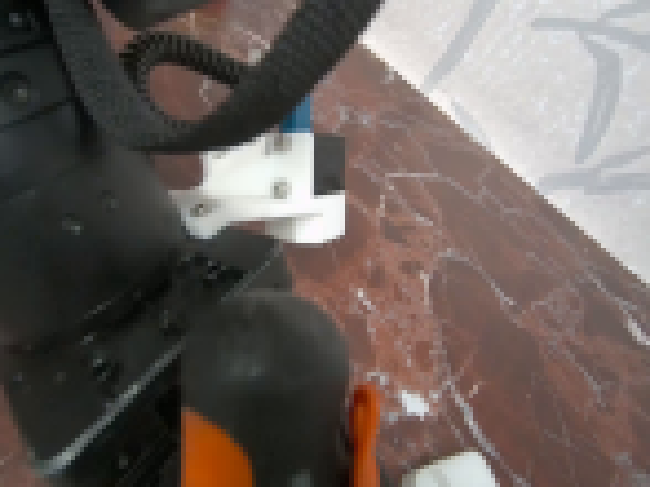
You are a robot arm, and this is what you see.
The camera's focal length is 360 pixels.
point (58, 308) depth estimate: 3 inches
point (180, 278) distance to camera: 4 inches
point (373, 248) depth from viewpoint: 12 inches
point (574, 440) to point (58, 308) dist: 13 inches
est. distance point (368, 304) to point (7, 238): 9 inches
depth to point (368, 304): 10 inches
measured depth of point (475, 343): 11 inches
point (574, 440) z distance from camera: 11 inches
